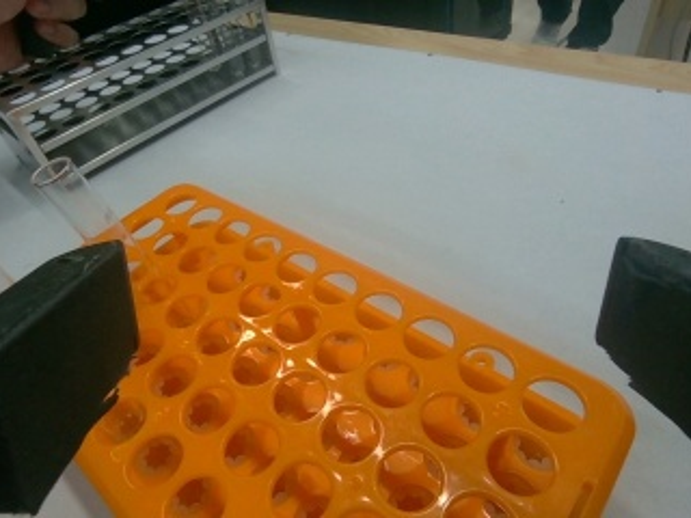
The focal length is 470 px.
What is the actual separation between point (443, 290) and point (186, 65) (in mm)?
319

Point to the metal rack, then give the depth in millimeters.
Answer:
(134, 74), 389 millimeters

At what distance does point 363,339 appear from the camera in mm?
172

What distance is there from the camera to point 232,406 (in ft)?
0.527

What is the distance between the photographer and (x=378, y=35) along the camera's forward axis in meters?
0.578

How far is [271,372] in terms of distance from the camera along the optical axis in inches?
6.72

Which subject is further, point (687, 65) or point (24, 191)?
point (687, 65)

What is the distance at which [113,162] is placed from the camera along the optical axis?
0.396m

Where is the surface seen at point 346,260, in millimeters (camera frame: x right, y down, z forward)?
(0, 0, 202)

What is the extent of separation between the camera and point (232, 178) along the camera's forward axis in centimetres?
35.2

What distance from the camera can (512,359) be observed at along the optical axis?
0.159m

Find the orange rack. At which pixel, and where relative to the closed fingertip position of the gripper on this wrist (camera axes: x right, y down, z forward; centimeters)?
[329, 365], offset (-1.1, 3.2, 5.6)

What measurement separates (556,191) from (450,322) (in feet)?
0.541

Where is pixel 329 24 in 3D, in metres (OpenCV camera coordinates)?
(-0.023, -0.318, 0.634)

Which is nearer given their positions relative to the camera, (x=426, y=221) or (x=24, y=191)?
(x=426, y=221)

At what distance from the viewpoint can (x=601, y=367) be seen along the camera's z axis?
0.202m

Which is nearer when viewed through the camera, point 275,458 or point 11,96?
point 275,458

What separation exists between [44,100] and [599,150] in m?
0.391

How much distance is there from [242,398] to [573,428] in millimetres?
105
